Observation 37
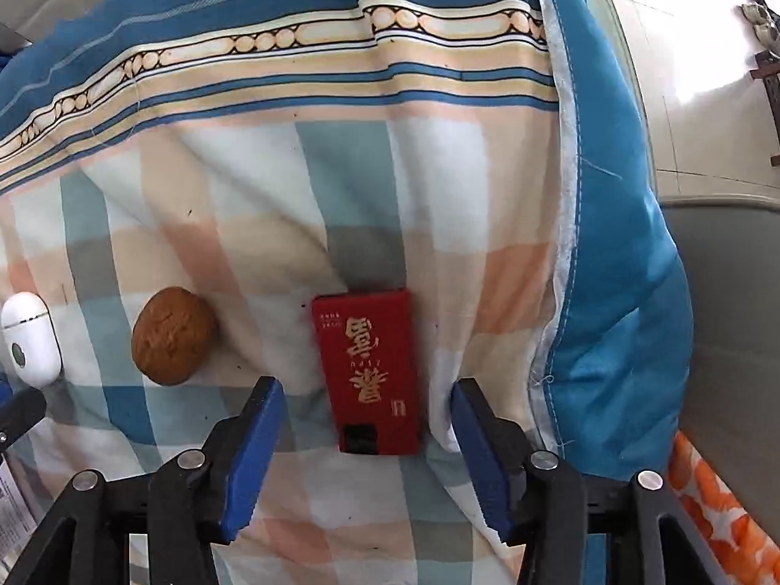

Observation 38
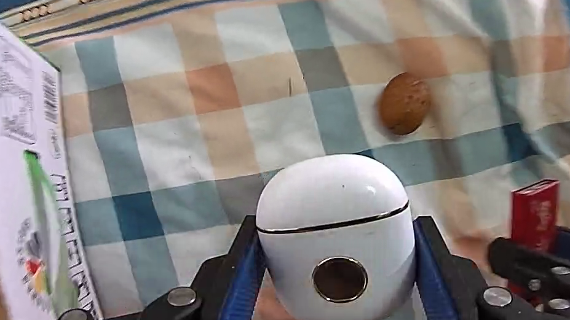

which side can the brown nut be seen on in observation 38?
Right.
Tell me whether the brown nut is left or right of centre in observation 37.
Left.
